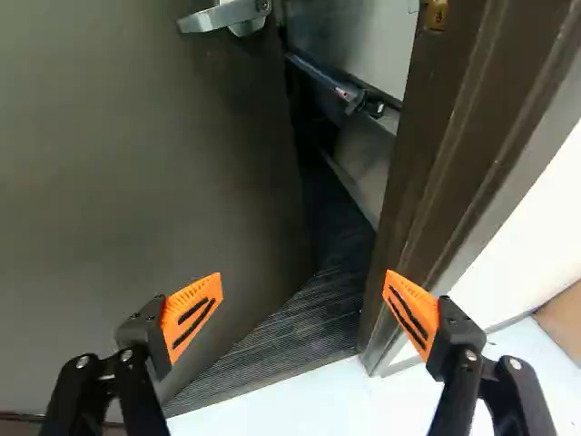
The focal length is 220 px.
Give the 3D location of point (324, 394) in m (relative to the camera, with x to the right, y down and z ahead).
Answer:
(0.098, 0.639, 0.824)

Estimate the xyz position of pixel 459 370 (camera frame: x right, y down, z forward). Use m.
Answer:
(0.073, 0.065, 0.096)

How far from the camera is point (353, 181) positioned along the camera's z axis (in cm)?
146.4

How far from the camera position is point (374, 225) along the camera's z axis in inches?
48.19

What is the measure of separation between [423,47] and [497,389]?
0.773 ft

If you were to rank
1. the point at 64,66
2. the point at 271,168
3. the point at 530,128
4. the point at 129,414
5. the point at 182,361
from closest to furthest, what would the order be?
the point at 129,414
the point at 530,128
the point at 64,66
the point at 271,168
the point at 182,361

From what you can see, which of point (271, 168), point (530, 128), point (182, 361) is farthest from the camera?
point (182, 361)

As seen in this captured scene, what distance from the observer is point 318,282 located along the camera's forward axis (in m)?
1.13

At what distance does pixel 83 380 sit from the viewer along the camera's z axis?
90 millimetres

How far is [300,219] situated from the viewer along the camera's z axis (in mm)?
820

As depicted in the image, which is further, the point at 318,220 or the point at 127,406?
the point at 318,220

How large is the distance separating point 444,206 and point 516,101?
10.3cm

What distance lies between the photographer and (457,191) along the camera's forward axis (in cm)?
19.3

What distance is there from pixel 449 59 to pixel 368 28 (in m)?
0.83

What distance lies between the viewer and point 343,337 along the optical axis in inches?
37.04

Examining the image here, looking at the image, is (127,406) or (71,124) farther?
(71,124)

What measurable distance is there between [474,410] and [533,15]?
7.66 inches

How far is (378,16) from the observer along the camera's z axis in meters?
0.68

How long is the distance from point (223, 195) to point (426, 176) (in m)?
0.47

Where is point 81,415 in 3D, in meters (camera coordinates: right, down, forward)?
(-0.083, 0.072, 0.078)

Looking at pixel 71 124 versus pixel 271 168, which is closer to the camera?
pixel 71 124

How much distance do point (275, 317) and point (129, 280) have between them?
66.3 cm

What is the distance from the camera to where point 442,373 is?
0.365 feet
